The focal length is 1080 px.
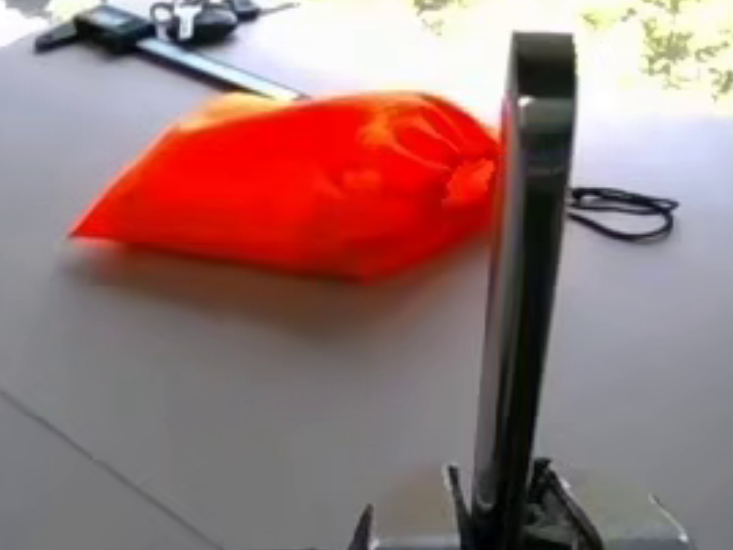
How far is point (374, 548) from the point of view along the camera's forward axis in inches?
2.96

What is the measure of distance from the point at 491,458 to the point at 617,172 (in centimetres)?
49.0

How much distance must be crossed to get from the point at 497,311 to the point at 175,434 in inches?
13.61

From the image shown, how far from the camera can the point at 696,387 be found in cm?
40.4

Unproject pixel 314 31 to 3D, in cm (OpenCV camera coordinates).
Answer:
(-3.3, -15.4, 73.9)

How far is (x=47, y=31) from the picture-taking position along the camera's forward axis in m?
0.77

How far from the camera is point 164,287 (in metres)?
0.49

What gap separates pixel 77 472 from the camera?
38.7cm

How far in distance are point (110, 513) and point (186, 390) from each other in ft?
0.22

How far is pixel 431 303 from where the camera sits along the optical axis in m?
0.46

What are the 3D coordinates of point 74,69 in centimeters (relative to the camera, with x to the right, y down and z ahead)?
(-18.6, -12.7, 72.5)

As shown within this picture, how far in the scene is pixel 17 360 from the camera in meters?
0.45

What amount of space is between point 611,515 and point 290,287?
1.332 ft

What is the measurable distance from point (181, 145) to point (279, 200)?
0.06m

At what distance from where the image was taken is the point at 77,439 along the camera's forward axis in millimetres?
402

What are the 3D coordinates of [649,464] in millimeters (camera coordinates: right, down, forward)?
(99, 68, 372)

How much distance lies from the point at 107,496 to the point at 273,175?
165 millimetres

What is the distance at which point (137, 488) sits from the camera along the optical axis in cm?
37.8
